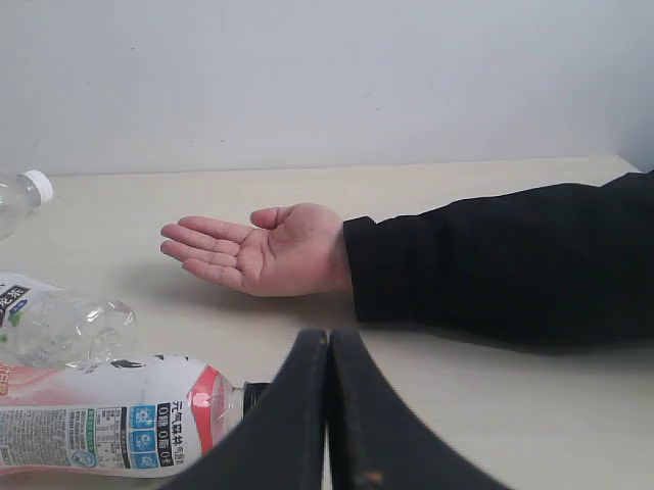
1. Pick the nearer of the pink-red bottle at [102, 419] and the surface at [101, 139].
the pink-red bottle at [102, 419]
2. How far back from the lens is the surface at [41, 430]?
roughly 9.8in
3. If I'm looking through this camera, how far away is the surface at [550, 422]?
roughly 13.4in
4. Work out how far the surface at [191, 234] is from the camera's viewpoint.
roughly 17.1in
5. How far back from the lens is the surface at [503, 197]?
roughly 14.9in
